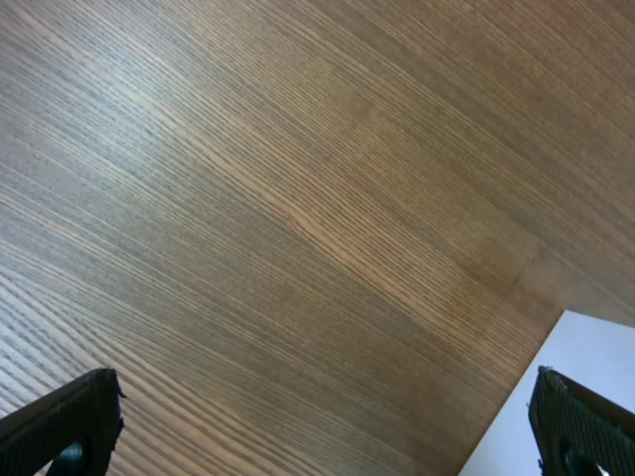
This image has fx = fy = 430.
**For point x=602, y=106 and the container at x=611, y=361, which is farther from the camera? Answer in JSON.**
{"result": "point x=602, y=106"}

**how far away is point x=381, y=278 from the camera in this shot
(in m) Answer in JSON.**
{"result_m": 0.292}

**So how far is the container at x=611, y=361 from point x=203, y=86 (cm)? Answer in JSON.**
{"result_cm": 30.6}

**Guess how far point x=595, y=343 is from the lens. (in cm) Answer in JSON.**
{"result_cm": 27.7}

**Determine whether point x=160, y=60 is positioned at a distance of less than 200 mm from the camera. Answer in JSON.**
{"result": false}

